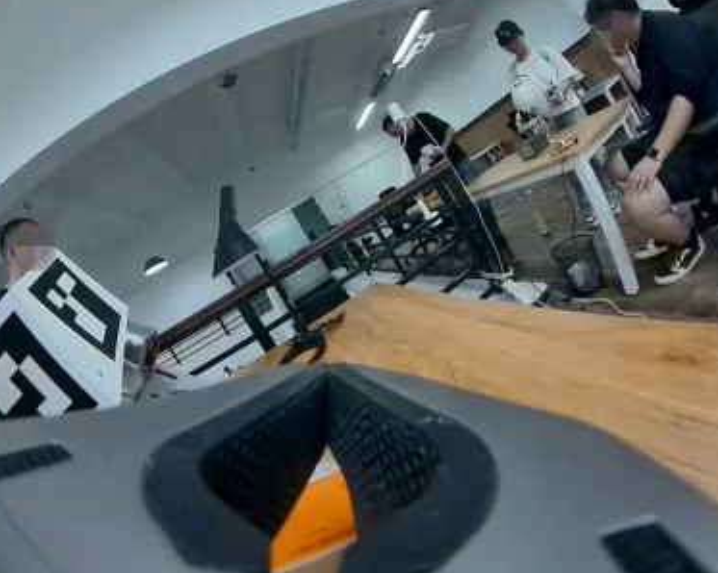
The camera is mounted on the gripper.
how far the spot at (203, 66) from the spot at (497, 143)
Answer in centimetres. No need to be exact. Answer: 535 centimetres.
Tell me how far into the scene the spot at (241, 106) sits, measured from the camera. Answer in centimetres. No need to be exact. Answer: 360 centimetres.
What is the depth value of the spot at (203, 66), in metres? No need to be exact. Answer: 1.07 metres.
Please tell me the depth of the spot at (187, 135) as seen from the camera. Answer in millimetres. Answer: 3468 millimetres.
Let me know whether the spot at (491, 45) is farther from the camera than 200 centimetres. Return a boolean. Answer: True
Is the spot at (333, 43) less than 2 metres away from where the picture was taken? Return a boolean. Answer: False
